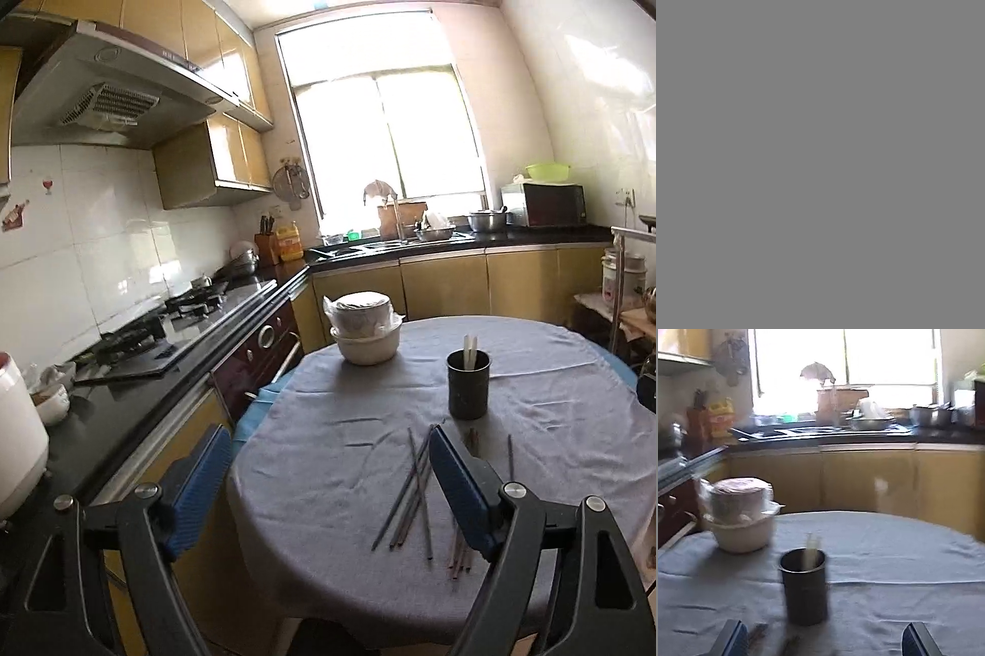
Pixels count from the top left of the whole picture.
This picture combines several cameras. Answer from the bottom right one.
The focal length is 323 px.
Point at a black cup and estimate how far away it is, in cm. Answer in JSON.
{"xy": [804, 586], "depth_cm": 47.4}
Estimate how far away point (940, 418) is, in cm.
158.4
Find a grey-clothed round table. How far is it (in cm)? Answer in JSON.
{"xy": [922, 580], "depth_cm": 59.7}
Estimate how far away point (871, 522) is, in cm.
88.0
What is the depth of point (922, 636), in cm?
10.3
